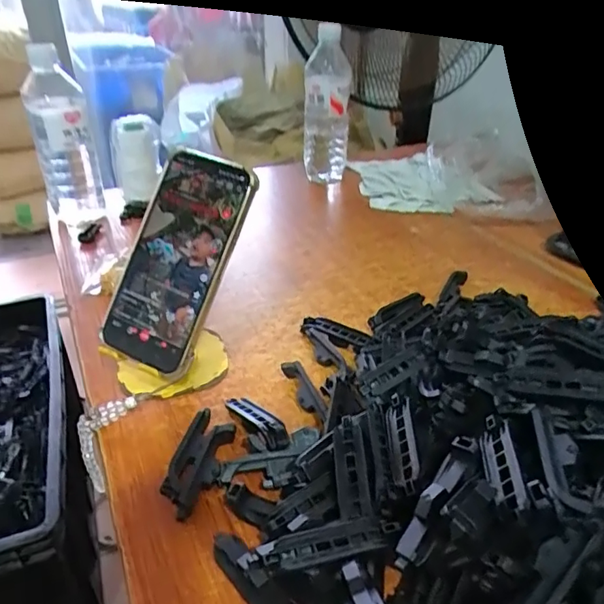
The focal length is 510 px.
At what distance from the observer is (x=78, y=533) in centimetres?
83.2

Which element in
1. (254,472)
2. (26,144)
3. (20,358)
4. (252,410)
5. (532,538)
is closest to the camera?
(532,538)

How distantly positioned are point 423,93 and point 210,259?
797 mm

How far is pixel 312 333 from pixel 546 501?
0.263m

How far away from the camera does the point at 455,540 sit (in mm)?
255

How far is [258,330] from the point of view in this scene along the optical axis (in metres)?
0.489

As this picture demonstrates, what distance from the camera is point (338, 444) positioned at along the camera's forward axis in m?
0.324

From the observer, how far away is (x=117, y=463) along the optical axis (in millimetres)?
355

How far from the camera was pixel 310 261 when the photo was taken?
2.029ft

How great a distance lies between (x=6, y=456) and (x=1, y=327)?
13.52 inches

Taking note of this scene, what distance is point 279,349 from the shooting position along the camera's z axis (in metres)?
0.473

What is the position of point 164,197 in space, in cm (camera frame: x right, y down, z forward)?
(-11.0, -8.3, 40.8)

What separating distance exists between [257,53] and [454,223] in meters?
1.513

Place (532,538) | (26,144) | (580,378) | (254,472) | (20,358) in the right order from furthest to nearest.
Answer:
1. (26,144)
2. (20,358)
3. (254,472)
4. (580,378)
5. (532,538)

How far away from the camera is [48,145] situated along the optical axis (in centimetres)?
65.2

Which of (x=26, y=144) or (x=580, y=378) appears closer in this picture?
(x=580, y=378)

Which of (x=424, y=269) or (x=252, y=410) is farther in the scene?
(x=424, y=269)

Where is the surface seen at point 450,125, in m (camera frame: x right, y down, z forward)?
(0.301, -0.356, 1.036)

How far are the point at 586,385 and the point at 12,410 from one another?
877 mm

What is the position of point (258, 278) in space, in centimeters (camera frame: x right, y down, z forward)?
(-4.8, -2.6, 57.1)

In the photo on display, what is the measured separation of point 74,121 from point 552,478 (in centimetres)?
62.5

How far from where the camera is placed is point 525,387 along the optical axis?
29.7 centimetres

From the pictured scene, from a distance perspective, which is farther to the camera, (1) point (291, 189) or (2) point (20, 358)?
(2) point (20, 358)
